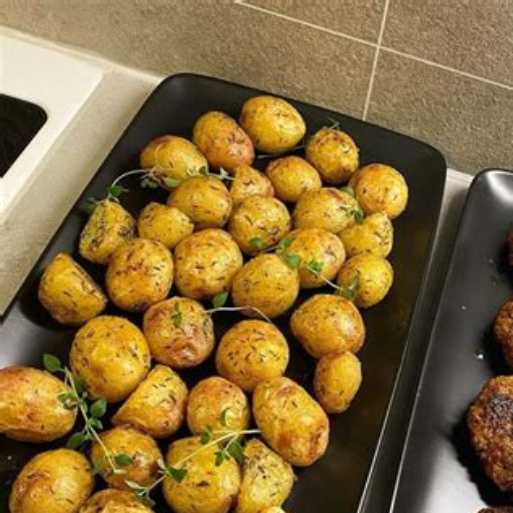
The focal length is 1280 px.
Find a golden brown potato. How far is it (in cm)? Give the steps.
Location: (109, 356)
Edge pixels: (101, 316), (118, 400)
Span in pixels = √((118 - 101)² + (400 - 316)²) = 86 px
Physical span ≈ 4.6 cm
Distance = focal length · physical span / span in pixels = 1280 · 4.6 / 86 = 68.5 cm
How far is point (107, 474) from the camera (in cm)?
64.7
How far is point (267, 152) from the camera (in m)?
0.82
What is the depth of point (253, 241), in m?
0.75
